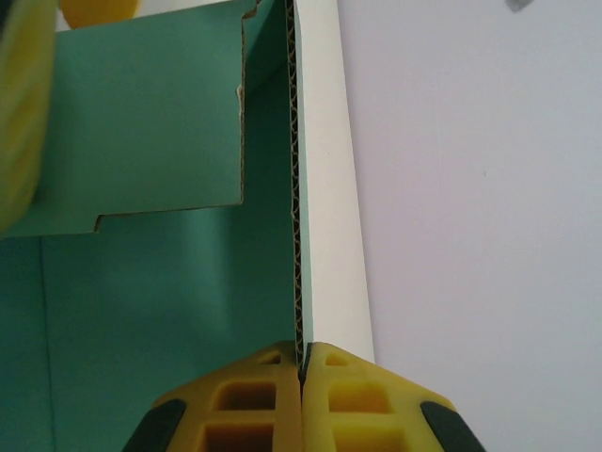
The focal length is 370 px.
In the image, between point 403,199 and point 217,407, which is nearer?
point 217,407

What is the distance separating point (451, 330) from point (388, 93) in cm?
35.7

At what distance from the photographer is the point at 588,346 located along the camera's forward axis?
1.534 ft

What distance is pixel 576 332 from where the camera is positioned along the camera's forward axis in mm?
470

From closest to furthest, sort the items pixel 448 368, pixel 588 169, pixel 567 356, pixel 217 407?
pixel 217 407
pixel 588 169
pixel 567 356
pixel 448 368

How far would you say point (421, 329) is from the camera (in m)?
0.57

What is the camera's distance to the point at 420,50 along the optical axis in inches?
18.17

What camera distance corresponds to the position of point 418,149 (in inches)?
19.60

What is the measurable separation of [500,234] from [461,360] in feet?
0.69

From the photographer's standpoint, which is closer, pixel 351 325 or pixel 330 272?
pixel 330 272

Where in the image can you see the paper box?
(141, 282)

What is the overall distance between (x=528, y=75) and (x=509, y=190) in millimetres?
134

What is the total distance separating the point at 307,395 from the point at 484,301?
519 millimetres

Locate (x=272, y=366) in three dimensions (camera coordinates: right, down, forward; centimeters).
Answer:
(-0.7, 3.0, 7.8)

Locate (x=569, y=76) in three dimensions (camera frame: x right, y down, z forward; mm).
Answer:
(295, -165, 402)

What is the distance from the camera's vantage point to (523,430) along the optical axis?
0.54 meters

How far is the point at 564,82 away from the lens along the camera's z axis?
0.41 meters

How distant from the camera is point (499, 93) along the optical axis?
43.5 cm
